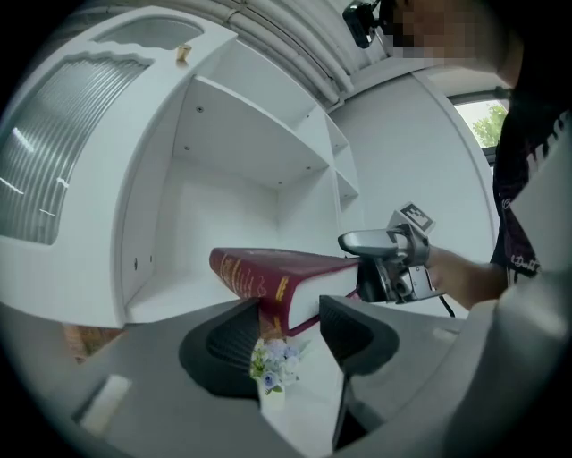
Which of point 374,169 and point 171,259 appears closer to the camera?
point 171,259

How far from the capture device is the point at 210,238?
332 millimetres

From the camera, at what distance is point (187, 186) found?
0.30m

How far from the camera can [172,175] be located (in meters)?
0.27

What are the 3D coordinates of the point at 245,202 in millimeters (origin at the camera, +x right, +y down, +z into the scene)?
(-136, -88, 423)

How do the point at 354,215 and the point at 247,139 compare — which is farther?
the point at 354,215

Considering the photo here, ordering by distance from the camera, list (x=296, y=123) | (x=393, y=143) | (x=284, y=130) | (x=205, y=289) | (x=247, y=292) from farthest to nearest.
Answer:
(x=393, y=143)
(x=296, y=123)
(x=205, y=289)
(x=284, y=130)
(x=247, y=292)

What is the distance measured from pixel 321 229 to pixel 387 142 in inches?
36.17

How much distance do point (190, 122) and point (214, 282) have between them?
379 mm

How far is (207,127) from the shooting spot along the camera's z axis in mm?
216

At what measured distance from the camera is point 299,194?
0.45 m

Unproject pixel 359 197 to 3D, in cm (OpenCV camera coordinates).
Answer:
(33.9, -15.1, 57.8)

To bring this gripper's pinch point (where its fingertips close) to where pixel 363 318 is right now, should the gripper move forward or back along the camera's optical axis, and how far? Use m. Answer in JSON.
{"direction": "back", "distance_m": 0.057}

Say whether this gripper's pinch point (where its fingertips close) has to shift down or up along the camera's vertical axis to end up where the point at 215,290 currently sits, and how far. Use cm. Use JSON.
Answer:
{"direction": "down", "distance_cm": 11.1}

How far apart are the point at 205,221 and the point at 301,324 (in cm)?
34.4

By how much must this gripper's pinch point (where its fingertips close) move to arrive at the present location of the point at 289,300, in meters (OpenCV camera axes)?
(-0.007, -0.010, -0.033)

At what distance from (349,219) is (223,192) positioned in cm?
53.3

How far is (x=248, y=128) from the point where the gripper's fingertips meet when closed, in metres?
0.31

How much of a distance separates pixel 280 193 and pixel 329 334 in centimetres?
50.2

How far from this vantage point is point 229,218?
37.7 cm

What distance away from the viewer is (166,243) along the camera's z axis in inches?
9.97

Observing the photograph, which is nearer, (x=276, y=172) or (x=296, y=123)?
(x=276, y=172)

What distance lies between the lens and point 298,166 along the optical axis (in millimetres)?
384

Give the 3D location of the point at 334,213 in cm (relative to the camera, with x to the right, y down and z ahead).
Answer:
(13.0, -4.4, 35.6)

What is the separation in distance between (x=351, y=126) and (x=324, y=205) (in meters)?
1.05

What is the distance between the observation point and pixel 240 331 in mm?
65

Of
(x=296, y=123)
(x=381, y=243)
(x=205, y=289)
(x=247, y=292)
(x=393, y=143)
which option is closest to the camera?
(x=247, y=292)
